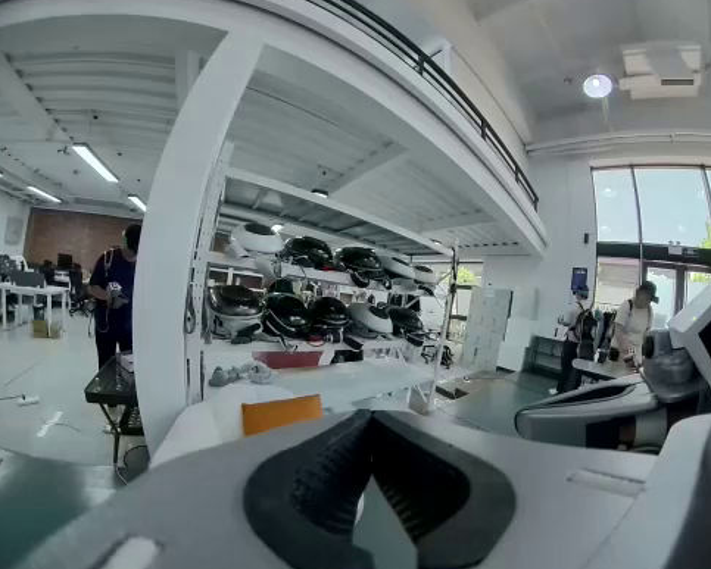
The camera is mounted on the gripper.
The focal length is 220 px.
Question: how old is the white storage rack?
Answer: Can't tell the rack's age from a photo.

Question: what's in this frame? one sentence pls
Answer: A bright, high-ceilinged workspace seen through a wide-angle lens, with a rack of black and white rounded devices in the middle, a few people standing to the sides, and a dark gripper at the bottom edge.

Question: Estimate the distance from the camera to the point at (493, 275). Answer in cm.
Answer: 444 centimetres from the camera.

Question: Please tell me the depth of the point at (449, 359) as seen from the camera. Answer in cm.
Answer: That's 431 centimetres.

Question: Compared to the point at (331, 374), how much farther from the lens is the point at (477, 375), in cm?
Answer: Around 168 centimetres deeper.

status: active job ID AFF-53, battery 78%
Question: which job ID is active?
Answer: AFF-53

Question: What's the z-distance of the point at pixel (280, 413) from the camera, in cm?
Answer: Close to 91 centimetres.

